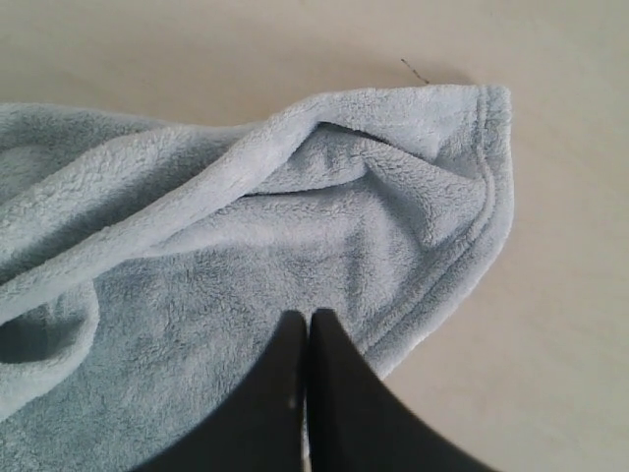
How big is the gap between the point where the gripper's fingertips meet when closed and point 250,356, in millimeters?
143

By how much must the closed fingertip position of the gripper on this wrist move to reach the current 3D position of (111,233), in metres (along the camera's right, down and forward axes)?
(-0.085, -0.025, 0.086)

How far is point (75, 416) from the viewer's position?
242 mm

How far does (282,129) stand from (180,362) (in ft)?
0.42

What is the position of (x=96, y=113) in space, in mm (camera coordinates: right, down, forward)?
(-116, -55, 263)

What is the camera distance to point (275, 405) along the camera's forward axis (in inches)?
2.96

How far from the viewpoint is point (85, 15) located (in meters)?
0.30

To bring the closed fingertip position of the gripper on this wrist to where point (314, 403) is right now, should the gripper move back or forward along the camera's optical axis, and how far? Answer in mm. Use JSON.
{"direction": "back", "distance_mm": 24}

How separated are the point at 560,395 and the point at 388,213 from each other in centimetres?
13.5

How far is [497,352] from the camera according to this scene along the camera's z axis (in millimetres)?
268

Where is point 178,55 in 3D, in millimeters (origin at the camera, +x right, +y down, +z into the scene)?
(-82, -98, 296)

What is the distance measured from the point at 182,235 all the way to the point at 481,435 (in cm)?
18.8

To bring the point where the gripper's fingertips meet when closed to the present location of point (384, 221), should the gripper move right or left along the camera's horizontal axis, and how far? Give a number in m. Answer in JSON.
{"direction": "right", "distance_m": 0.041}

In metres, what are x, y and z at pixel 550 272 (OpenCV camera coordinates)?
(0.136, 0.033, 0.280)

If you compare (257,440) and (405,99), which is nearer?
(257,440)

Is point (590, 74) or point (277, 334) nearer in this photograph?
point (277, 334)

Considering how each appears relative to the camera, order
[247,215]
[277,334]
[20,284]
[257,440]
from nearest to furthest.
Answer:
[257,440] → [277,334] → [20,284] → [247,215]

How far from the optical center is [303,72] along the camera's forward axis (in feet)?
0.98

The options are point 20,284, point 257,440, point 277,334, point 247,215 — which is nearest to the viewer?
point 257,440

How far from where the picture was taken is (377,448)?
2.49 inches

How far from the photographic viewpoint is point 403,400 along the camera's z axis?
260 millimetres

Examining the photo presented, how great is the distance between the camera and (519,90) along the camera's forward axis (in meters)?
0.30

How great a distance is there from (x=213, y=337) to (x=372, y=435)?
19.9 cm

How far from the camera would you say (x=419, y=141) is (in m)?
0.27

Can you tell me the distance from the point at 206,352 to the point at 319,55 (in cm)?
18.7

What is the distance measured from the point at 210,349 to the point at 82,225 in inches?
3.51

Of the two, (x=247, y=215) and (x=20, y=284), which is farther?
(x=247, y=215)
